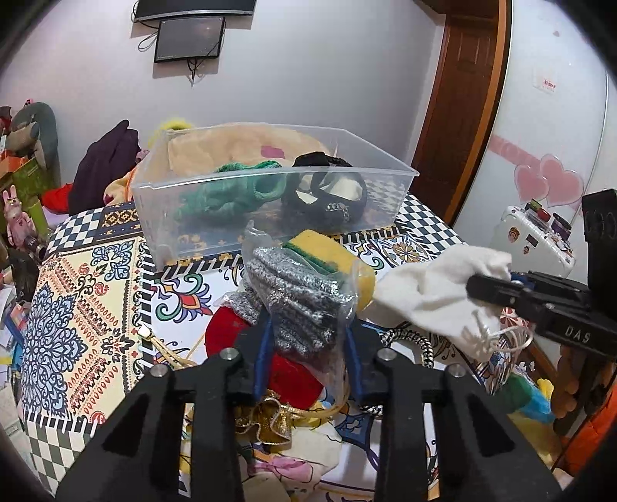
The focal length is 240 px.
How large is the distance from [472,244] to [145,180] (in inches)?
60.13

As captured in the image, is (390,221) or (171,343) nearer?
(171,343)

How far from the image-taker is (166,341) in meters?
0.125

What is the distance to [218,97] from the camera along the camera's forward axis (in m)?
1.188

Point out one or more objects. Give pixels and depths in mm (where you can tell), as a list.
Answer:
- clear plastic bin (270, 185)
- metal chain (332, 207)
- gold ruffled ribbon (270, 417): 84 mm
- patterned bedspread (93, 301)

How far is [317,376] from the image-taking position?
106mm

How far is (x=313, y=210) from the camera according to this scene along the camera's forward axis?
0.200 m

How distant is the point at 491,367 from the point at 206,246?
25.9 cm

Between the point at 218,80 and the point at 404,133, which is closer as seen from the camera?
the point at 218,80

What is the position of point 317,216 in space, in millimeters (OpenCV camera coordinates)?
(8, -29, 208)

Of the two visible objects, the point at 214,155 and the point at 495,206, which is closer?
the point at 214,155

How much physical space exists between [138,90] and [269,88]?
86.6 centimetres

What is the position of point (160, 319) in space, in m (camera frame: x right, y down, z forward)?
(-0.103, 0.048, 0.136)

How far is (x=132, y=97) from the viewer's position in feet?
2.944

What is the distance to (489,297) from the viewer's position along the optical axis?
0.418ft

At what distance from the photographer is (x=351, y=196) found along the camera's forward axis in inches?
8.14

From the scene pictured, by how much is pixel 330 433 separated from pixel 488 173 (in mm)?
1456

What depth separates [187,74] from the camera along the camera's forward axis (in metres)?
0.993
